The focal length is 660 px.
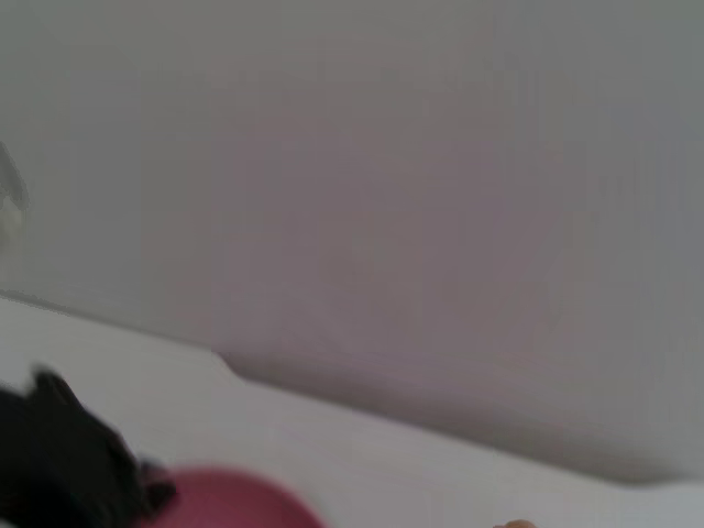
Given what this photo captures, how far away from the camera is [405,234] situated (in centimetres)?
47.2

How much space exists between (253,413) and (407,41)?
323mm

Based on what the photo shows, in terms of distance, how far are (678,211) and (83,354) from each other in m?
0.489

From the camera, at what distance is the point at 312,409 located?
1.840 feet

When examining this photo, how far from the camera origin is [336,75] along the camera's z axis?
0.417 meters

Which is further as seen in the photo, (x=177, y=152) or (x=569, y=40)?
(x=177, y=152)

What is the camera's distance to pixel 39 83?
49.9cm

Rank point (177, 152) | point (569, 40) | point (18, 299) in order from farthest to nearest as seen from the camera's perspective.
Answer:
point (18, 299) > point (177, 152) > point (569, 40)

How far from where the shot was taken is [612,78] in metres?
0.361

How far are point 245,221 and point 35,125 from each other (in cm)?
18.1

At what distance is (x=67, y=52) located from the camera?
47.5 cm

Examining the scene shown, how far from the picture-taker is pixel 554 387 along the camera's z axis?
50.8cm

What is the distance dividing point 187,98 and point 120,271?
0.615 feet

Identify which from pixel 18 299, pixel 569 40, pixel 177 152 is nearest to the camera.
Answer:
pixel 569 40

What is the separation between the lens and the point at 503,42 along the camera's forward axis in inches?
14.52

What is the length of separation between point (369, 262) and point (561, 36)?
0.208 metres

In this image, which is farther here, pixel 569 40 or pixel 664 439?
pixel 664 439

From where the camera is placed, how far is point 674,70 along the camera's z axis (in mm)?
347

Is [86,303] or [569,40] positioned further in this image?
[86,303]

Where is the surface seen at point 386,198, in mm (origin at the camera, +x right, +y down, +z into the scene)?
(19, -46, 459)

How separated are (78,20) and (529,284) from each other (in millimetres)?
357

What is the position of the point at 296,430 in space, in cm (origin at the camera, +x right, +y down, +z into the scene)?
(-5.1, 13.4, 54.3)

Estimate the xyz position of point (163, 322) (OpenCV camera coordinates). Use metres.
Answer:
(-0.175, 0.051, 0.597)
